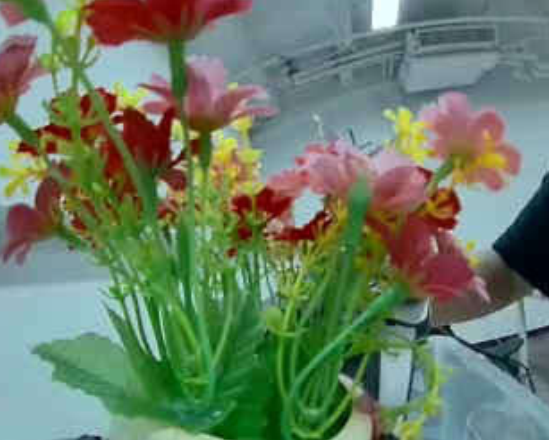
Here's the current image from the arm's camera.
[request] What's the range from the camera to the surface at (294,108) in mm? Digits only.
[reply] 3323
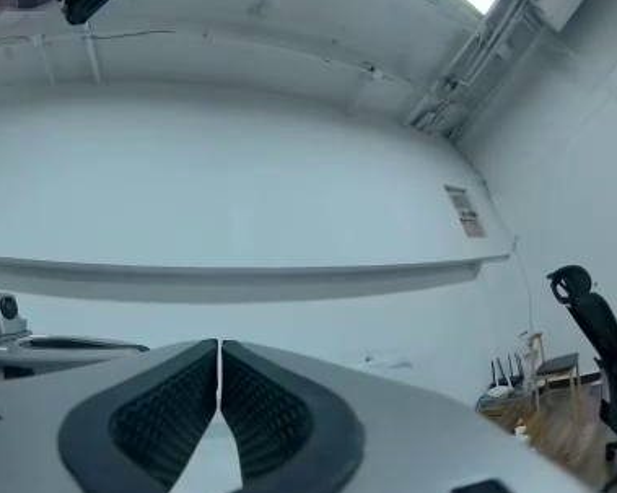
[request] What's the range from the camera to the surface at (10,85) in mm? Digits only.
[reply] 794
